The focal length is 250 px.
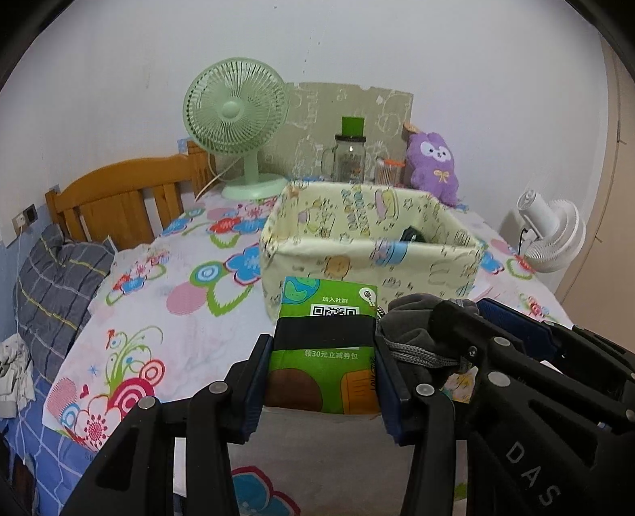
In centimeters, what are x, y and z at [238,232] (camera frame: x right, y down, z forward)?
(-13.4, -4.5, 40.7)

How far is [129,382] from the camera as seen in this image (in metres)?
0.16

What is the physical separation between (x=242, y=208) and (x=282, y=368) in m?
0.45

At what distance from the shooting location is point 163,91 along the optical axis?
51.2 cm

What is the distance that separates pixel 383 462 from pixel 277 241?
7.15 inches

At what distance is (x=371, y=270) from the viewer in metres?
0.19

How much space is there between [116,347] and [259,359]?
0.23 meters

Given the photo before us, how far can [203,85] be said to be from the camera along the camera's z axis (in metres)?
0.36

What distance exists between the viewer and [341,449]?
0.452 feet

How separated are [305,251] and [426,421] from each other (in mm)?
140

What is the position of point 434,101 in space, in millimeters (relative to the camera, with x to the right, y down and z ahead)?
(328, -454, 551)

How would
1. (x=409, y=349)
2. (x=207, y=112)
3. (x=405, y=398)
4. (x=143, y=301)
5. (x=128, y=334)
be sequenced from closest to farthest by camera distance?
(x=405, y=398)
(x=409, y=349)
(x=128, y=334)
(x=143, y=301)
(x=207, y=112)

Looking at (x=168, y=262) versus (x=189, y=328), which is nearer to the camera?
(x=189, y=328)

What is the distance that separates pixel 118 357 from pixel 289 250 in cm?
22.0

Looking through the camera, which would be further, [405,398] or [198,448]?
[405,398]

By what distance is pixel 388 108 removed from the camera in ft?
1.89

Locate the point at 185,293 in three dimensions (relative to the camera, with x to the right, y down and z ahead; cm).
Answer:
(-16.3, 4.1, 27.5)

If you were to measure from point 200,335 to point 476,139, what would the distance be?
2.793 ft

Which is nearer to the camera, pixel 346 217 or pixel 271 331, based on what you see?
pixel 271 331

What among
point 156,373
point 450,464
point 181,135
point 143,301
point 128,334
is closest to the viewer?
point 450,464

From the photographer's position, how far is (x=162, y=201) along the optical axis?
683 mm

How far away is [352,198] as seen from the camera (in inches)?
12.24

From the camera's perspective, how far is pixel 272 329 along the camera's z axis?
0.23m
